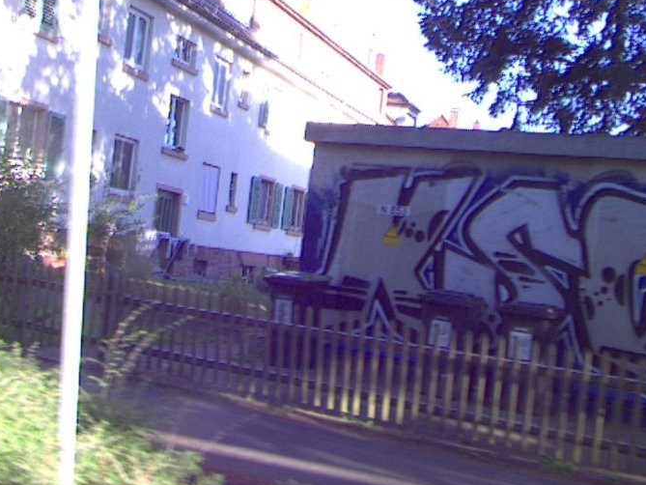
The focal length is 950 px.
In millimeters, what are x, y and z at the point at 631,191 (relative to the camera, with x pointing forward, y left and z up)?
(9770, -3055, 485)

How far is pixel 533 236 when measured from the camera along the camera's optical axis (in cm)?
1015

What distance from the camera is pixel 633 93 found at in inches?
578

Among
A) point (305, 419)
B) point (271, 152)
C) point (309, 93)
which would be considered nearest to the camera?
point (305, 419)

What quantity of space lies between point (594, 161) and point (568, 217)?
60cm

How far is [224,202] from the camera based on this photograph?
1051 inches

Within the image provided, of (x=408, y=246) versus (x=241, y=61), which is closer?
(x=408, y=246)

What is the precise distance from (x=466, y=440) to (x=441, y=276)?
313cm

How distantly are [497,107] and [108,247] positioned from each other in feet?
25.0

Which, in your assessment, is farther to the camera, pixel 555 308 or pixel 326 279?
pixel 326 279

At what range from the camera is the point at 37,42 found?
59.4 ft

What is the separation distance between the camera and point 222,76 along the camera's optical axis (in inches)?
1027

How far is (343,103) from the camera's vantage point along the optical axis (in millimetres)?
33941

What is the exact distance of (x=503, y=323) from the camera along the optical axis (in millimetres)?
10231

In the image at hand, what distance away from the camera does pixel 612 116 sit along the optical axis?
53.6 feet

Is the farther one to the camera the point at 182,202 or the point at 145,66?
the point at 182,202

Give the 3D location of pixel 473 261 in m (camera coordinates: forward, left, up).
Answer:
(10.46, -1.61, -0.20)

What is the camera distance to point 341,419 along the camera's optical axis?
7909 mm

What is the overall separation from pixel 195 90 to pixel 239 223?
4.74 meters

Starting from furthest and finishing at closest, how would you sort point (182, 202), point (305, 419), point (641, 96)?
point (182, 202) → point (641, 96) → point (305, 419)

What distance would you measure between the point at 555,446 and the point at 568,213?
2.88 metres

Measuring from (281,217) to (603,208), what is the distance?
21.4m

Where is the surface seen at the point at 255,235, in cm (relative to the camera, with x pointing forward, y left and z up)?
(2909, 208, 21)
